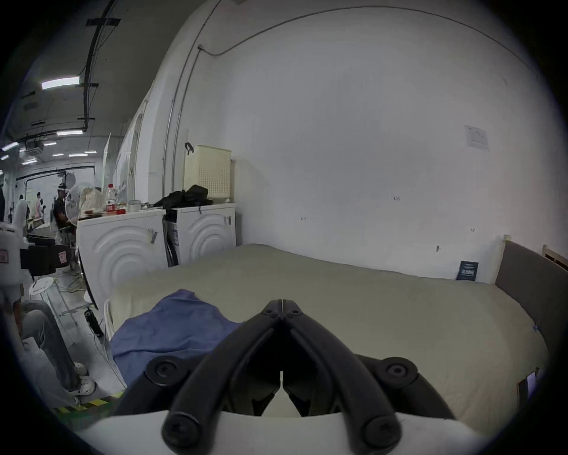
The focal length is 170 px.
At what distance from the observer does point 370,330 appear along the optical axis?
0.441 metres

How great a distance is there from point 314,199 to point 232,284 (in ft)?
2.593

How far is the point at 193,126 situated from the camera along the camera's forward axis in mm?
1644

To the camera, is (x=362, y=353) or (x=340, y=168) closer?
(x=362, y=353)

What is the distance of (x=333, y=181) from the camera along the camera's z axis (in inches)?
42.92

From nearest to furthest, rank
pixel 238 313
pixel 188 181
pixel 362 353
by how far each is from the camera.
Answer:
pixel 362 353
pixel 238 313
pixel 188 181

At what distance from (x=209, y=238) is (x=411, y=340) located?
1.315m

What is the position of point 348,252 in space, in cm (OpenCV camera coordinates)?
(44.0, 16.7, 109.9)

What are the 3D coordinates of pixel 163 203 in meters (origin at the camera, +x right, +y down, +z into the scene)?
(-0.857, -0.170, 0.988)

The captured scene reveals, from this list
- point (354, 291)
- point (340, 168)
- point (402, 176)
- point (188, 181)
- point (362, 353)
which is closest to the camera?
point (362, 353)

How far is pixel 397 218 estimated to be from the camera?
2.990ft

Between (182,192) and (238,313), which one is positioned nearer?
(238,313)

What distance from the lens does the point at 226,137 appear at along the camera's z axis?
5.009ft

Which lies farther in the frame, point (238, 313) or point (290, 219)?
point (290, 219)

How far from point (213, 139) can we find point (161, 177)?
71.2 centimetres

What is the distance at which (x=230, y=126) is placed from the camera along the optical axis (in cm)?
148.1

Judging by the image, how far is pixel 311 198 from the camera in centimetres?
119.0

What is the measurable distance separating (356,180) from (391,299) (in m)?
0.746

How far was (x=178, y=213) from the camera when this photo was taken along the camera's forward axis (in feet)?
3.079

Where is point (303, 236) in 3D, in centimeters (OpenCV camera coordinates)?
(14.5, 6.4, 126.0)

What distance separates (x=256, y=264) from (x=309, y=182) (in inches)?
26.54

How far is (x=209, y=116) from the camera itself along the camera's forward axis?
5.261ft

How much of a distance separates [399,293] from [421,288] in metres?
0.168
